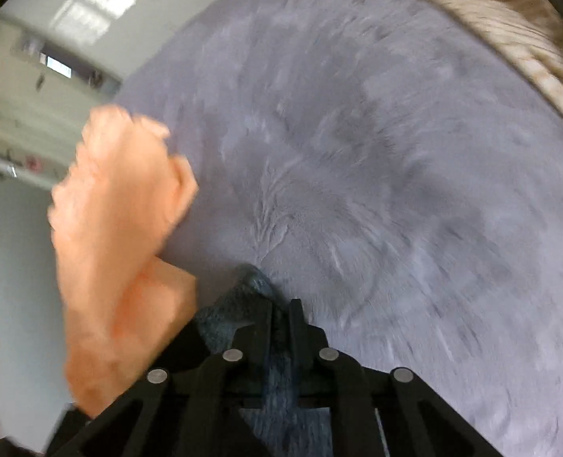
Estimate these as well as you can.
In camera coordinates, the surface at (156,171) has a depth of 164 mm.
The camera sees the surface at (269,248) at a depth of 132 mm.
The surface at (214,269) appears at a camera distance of 150 mm.
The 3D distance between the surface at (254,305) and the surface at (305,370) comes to 47 mm.
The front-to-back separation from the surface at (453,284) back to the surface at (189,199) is 93 mm.
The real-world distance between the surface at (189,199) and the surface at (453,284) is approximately 176 mm.
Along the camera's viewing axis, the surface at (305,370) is 74 mm out.
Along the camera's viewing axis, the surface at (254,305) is 114 mm out.
